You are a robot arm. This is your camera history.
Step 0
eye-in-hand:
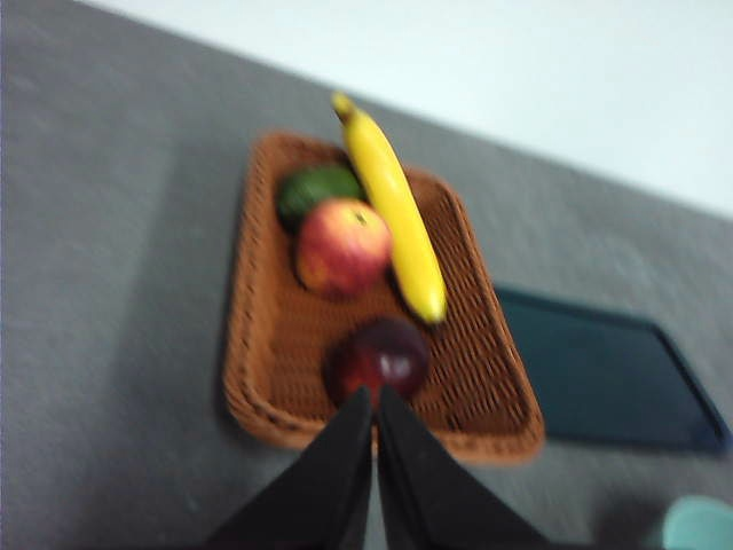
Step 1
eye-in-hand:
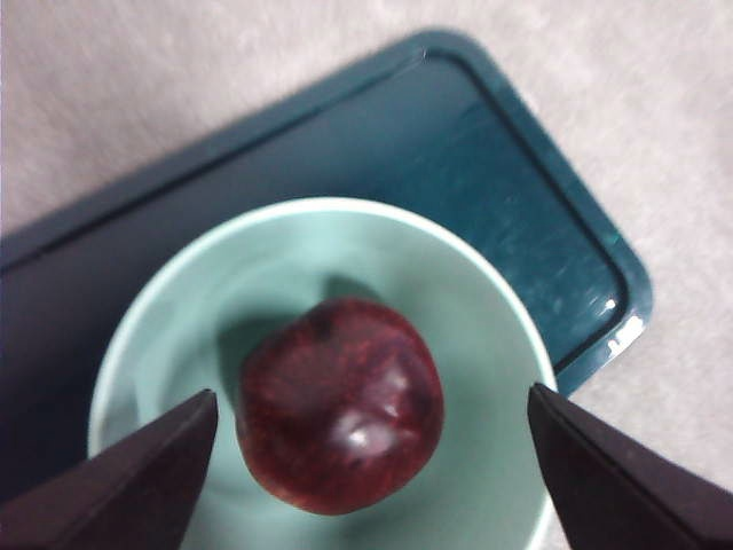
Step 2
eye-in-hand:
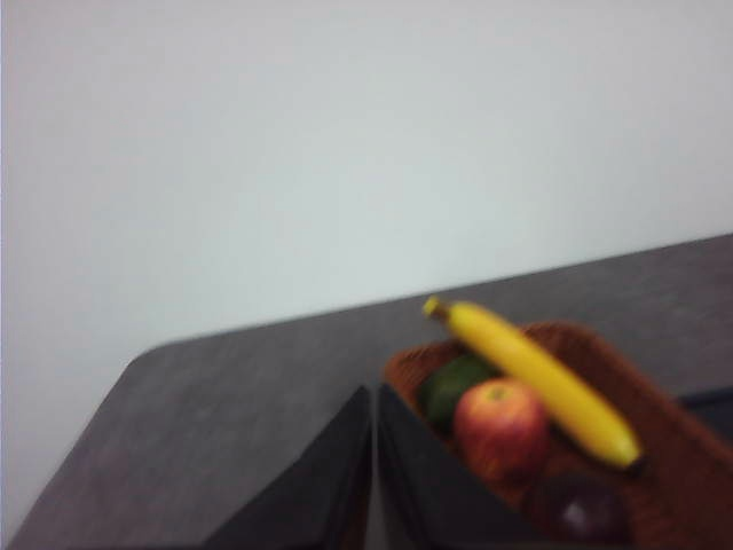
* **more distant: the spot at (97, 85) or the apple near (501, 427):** the spot at (97, 85)
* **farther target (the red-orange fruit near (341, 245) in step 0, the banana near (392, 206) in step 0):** the banana
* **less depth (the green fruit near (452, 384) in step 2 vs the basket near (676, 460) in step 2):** the basket
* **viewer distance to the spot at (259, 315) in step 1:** 7.4 in
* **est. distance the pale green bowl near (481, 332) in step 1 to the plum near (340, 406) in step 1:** 2.1 in
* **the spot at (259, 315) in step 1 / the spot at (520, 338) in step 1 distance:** 3.6 in
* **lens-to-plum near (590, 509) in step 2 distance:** 11.2 in
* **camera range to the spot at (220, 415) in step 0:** 12.4 in
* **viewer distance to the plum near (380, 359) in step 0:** 12.2 in
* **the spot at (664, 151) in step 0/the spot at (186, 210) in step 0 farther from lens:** the spot at (664, 151) in step 0
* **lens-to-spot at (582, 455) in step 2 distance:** 15.7 in
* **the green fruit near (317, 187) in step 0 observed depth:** 16.0 in
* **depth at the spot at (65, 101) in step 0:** 18.0 in
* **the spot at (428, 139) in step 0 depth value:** 27.4 in
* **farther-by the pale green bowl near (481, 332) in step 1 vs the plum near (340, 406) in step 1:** 1.1 in
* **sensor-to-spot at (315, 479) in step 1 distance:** 5.4 in
